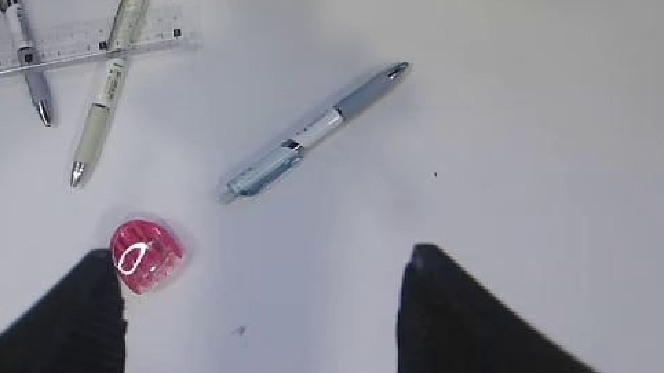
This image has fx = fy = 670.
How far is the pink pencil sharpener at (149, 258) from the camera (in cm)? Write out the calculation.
Physical span ≈ 4.2 cm
Endpoints: (123, 223), (165, 279)
Span in pixels = √((165 − 123)² + (279 − 223)²) = 70 px
Distance from the camera = focal length × physical span ÷ span in pixels = 670 × 4.2 ÷ 70 = 40.2 cm
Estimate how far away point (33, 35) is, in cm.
46.6
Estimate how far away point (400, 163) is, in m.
0.422
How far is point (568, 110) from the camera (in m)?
0.420
